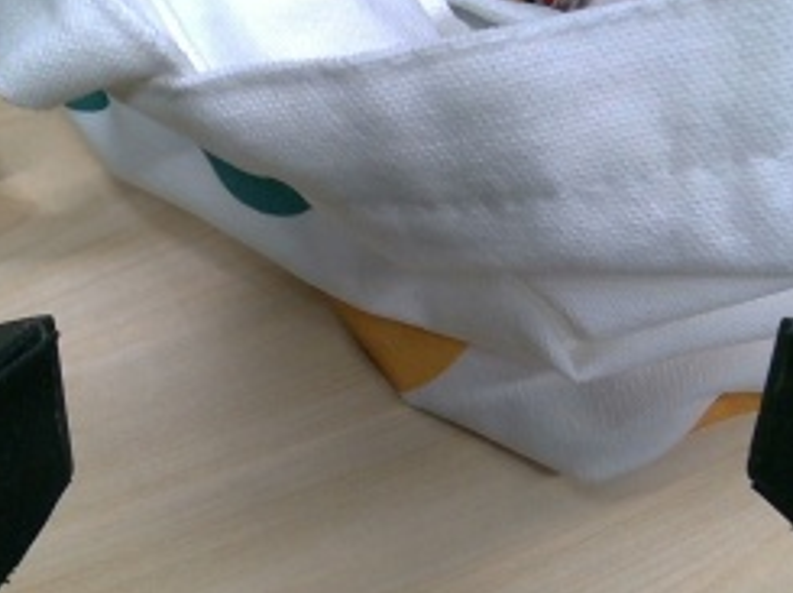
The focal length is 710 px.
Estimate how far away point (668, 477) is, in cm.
17.3
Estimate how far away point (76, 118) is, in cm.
19.4
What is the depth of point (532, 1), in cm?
17.1
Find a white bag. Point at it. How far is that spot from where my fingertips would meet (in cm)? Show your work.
Where the fingertips would meet: at (422, 353), depth ≈ 11.2 cm
White bag: at (600, 186), depth ≈ 9.9 cm
Ahead = object depth − fingertip depth = 9.9 − 11.2 = -1.3 cm
Right of the fingertips ≈ 2.4 cm
Down from the fingertips ≈ -2.4 cm
Distance = √(ahead² + right² + down²) = √((-1.3)² + 2.4² + (-2.4)²) = 3.6 cm
